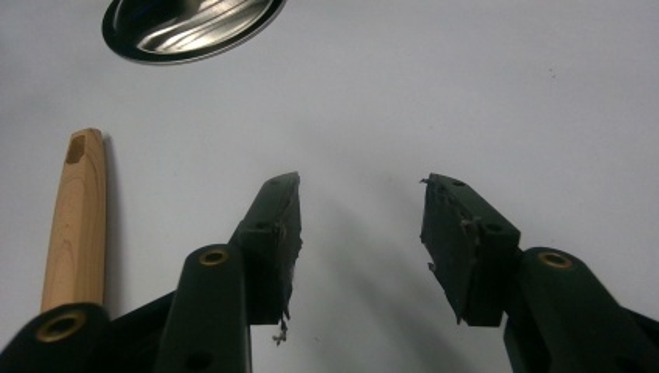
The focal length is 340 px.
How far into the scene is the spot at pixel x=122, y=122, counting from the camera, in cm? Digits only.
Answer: 20.8
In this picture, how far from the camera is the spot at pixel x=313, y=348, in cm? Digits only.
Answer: 13.2
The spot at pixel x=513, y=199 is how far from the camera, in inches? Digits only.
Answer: 6.1
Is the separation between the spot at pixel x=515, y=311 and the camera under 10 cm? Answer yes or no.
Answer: Yes
